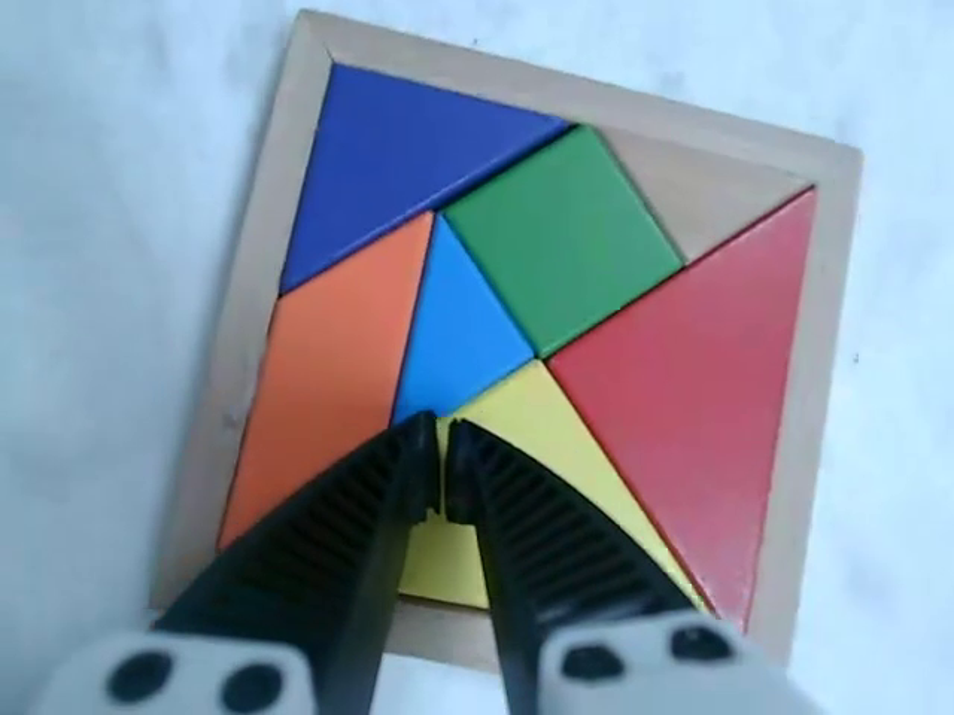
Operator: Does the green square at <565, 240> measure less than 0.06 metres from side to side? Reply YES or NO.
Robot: YES.
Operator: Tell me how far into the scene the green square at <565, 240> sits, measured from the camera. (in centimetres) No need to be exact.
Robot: Approximately 14 centimetres.
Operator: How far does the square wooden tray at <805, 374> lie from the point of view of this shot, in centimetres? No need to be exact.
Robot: Around 14 centimetres.
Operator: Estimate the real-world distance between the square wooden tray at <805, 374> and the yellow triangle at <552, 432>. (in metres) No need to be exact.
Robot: The distance is about 0.05 metres.
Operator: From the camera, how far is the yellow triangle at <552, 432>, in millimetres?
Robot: I'd estimate 137 millimetres.
